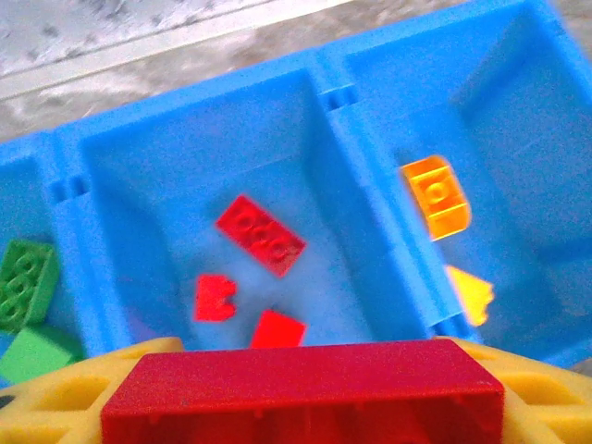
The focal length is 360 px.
Operator: If your eyes travel down the frame, which of the small orange block near column 437, row 190 or the green brick near column 30, row 270 is the final one they meet?
Robot: the green brick
Operator: Is it wrong to say the green brick near column 30, row 270 isn't to the right of the red lego near column 245, row 222?
Robot: no
Operator: From the camera's angle, does the small orange block near column 437, row 190 head right if it's pushed at the red lego near column 245, row 222?
Robot: no
Operator: In the camera image, is it false that the green brick near column 30, row 270 isn't on the small orange block near column 437, row 190's left?
Robot: yes
